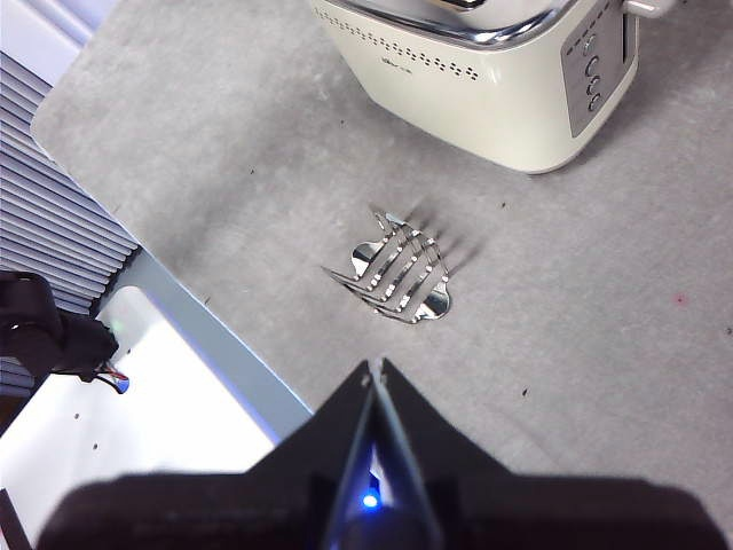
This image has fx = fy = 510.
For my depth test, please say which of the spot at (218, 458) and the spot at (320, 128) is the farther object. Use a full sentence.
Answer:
Of the spot at (218, 458) and the spot at (320, 128), the more remote from the camera is the spot at (320, 128).
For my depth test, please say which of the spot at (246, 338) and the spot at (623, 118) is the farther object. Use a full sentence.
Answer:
Of the spot at (246, 338) and the spot at (623, 118), the more remote from the camera is the spot at (246, 338).
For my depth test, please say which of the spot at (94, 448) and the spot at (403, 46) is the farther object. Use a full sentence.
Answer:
Of the spot at (94, 448) and the spot at (403, 46), the more remote from the camera is the spot at (94, 448).
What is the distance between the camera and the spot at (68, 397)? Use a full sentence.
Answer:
Relative to the camera, the spot at (68, 397) sits at a depth of 0.599 m.
